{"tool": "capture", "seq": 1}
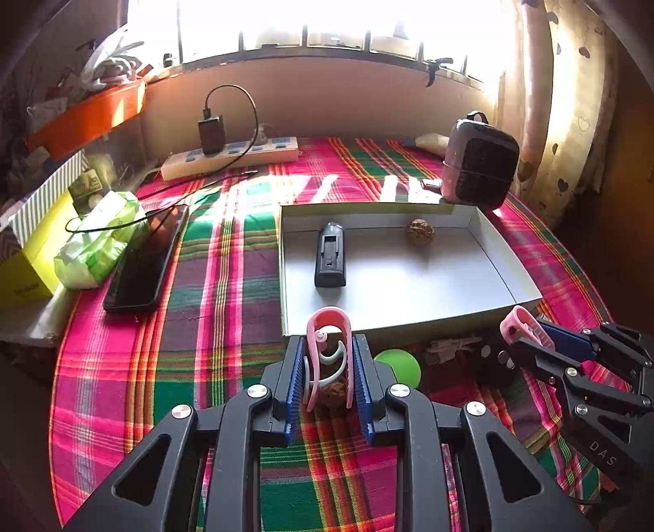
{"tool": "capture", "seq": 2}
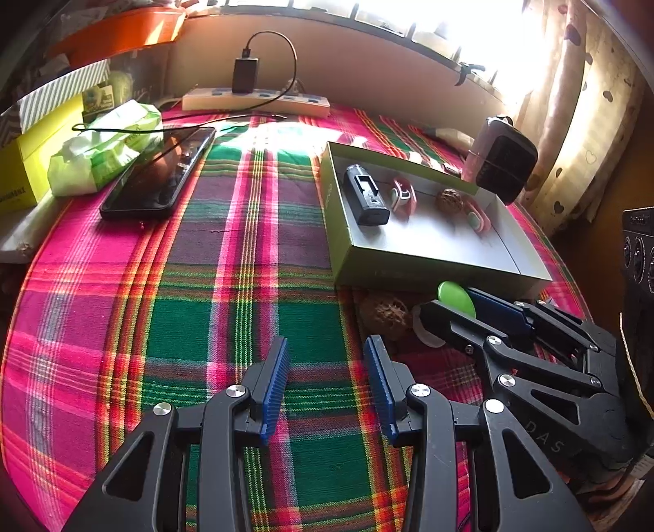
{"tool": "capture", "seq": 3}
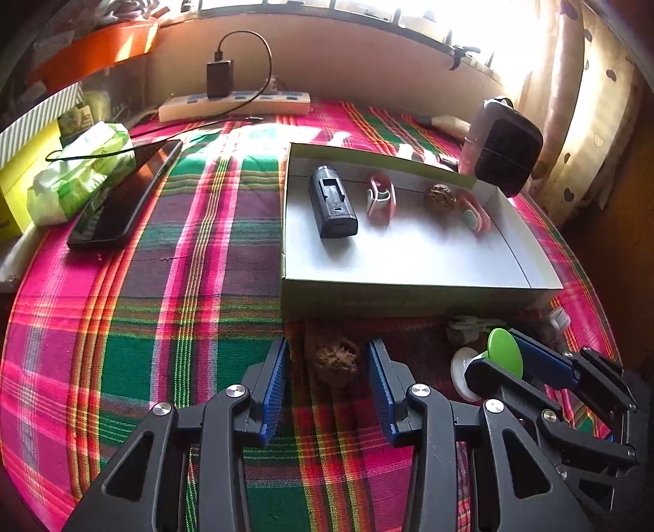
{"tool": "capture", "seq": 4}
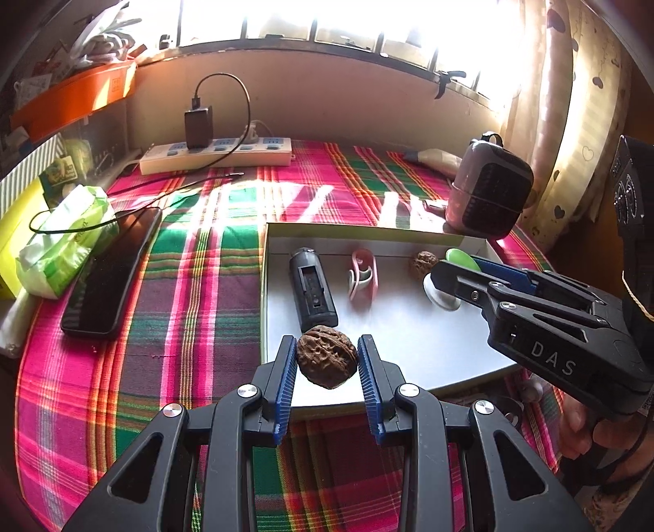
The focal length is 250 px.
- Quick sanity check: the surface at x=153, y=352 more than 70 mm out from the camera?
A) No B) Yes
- B)
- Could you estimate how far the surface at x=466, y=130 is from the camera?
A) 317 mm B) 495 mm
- B)
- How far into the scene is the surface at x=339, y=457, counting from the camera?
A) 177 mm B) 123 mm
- B)
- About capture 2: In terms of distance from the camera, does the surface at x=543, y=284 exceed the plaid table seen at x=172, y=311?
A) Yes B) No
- A)
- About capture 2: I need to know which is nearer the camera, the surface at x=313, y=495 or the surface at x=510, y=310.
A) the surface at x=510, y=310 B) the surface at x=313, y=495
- B)
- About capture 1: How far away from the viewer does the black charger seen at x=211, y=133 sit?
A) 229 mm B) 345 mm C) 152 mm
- B)
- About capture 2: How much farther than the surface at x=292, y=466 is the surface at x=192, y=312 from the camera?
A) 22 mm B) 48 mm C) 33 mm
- C)
